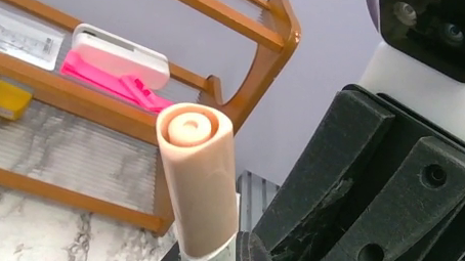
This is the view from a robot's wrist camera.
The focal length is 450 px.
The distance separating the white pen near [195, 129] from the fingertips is 8.2 cm.
